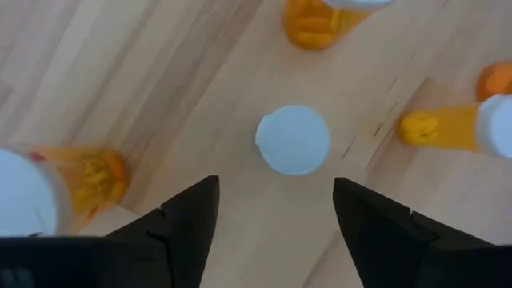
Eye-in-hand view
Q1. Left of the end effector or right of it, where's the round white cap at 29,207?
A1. left

